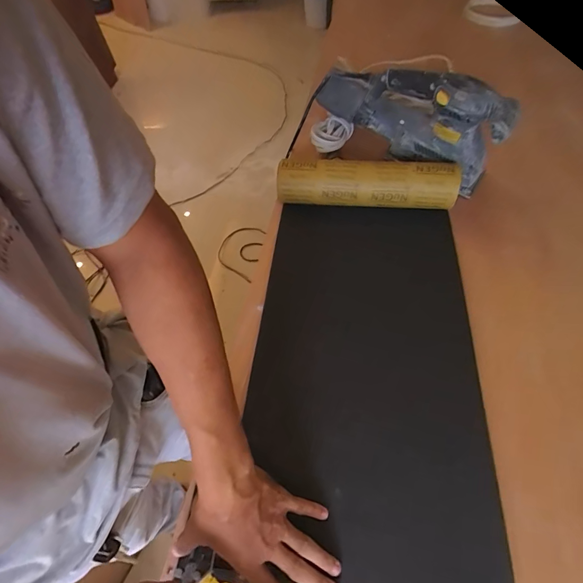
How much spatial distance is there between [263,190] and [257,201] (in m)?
0.064

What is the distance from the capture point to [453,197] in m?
0.588

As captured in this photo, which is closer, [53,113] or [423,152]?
[53,113]

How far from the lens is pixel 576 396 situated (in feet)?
1.563

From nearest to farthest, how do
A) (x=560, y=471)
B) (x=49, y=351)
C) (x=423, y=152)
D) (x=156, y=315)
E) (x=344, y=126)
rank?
(x=49, y=351), (x=156, y=315), (x=560, y=471), (x=423, y=152), (x=344, y=126)

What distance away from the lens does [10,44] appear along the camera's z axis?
0.148 metres

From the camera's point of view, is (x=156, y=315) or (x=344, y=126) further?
(x=344, y=126)

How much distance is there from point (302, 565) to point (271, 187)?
1.553m

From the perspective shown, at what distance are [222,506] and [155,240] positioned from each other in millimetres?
240

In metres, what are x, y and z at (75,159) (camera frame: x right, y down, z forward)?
(-0.118, -0.072, 0.193)

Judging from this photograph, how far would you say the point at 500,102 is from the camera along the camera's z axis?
52.6 cm

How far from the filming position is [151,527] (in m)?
0.666

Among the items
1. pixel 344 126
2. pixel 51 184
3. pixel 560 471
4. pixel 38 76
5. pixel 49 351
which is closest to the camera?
pixel 38 76

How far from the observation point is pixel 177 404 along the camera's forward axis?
0.307 m

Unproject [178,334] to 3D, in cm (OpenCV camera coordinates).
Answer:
(-9.0, 3.4, 28.0)

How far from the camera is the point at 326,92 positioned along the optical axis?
2.242 ft

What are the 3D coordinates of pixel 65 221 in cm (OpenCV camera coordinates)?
(-13.8, -4.3, 21.4)

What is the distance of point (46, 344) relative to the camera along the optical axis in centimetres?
22.9

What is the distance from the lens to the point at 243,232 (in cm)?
165.4

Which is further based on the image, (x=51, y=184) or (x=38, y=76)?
(x=51, y=184)

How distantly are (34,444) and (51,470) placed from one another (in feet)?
0.142

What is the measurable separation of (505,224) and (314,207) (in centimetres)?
32.7

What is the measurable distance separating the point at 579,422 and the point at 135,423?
1.885ft
